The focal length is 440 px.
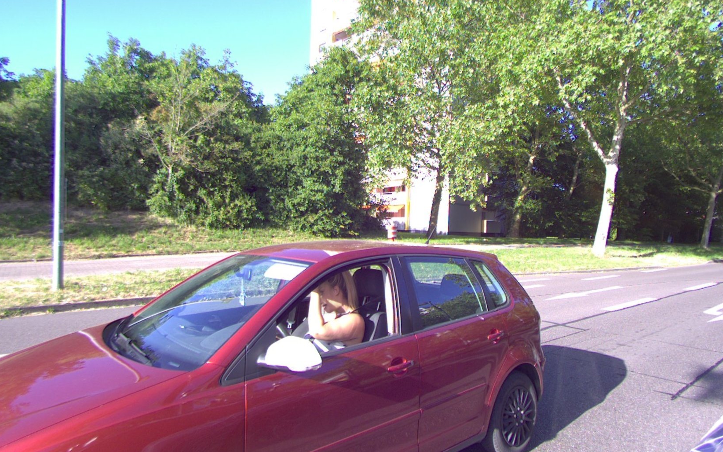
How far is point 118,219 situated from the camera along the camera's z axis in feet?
58.9

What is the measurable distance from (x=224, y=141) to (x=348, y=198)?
697 cm

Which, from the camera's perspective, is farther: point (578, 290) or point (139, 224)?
point (139, 224)

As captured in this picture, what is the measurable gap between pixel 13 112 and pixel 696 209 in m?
70.0

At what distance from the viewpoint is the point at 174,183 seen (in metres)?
19.1

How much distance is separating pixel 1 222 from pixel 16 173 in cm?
262

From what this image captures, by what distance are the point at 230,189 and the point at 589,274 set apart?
15.7 m

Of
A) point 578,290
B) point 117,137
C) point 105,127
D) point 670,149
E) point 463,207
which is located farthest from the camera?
point 463,207

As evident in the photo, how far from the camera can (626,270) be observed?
18.4m

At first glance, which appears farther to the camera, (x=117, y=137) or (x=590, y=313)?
(x=117, y=137)

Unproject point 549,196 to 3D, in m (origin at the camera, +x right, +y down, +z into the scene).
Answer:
(17.37, -2.60, 40.65)

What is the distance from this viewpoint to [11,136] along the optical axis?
1810 centimetres

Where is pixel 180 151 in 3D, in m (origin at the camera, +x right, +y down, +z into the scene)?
(-8.33, -3.29, 19.99)

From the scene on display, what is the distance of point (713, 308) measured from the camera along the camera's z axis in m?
9.33

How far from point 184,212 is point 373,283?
16949mm

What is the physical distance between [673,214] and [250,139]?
157 feet

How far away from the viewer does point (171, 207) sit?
19.0 metres

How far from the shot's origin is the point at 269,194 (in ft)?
73.0

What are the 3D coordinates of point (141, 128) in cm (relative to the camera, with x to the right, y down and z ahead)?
(-1031, -438, 2030)

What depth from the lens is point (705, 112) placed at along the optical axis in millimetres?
23976

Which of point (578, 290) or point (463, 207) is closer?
point (578, 290)

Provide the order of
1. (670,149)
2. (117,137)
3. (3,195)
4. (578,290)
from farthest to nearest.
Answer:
(670,149)
(117,137)
(3,195)
(578,290)

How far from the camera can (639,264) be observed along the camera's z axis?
20475mm
